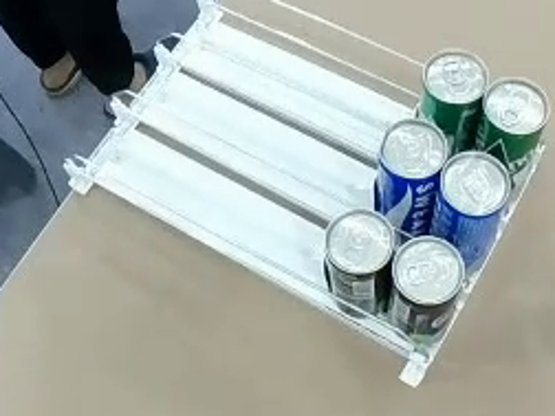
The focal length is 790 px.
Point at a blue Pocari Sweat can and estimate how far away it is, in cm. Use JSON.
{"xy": [415, 144], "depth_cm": 57.4}
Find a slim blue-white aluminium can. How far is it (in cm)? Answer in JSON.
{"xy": [474, 188], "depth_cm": 55.2}
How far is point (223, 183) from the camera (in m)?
0.739
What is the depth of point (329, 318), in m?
0.678
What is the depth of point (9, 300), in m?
0.729
